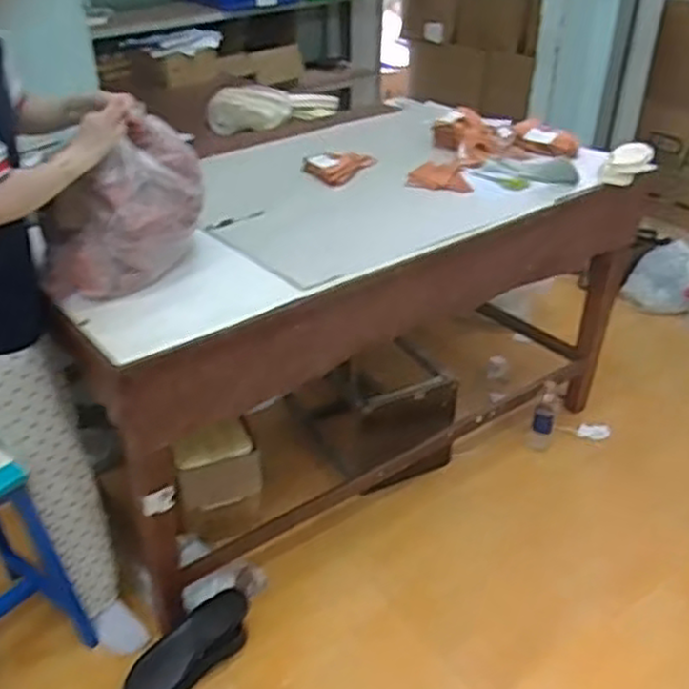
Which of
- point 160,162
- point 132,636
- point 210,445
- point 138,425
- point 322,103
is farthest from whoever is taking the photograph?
point 322,103

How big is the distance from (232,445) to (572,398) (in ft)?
3.473

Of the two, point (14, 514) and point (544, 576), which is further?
point (544, 576)

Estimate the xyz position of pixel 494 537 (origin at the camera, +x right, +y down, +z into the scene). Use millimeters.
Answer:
(377, 487, 1855)

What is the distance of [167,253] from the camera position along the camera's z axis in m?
1.382

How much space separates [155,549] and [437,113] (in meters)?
1.412

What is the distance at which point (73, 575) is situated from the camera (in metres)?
1.443

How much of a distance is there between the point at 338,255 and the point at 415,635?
837 millimetres

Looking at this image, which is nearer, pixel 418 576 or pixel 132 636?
pixel 132 636

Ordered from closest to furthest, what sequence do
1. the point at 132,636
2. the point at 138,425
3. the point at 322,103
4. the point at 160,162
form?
the point at 138,425 < the point at 160,162 < the point at 132,636 < the point at 322,103

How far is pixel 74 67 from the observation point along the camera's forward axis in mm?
1786

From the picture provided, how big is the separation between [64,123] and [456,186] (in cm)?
89.2

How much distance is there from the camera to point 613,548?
1843 mm

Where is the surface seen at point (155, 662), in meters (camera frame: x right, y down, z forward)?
(-0.383, 0.646, 1.428)

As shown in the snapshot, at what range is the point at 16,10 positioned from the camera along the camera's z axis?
1.403m

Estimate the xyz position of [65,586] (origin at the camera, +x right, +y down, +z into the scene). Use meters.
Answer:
(-0.571, 0.495, 1.440)

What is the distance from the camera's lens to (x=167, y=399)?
4.117 feet

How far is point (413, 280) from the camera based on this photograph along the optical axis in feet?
5.068

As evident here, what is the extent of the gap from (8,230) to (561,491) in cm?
151.1

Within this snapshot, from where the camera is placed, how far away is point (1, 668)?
1431 millimetres

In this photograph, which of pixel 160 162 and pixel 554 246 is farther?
pixel 554 246

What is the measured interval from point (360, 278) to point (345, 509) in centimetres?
64.6

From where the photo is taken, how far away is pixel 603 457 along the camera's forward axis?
6.966 feet
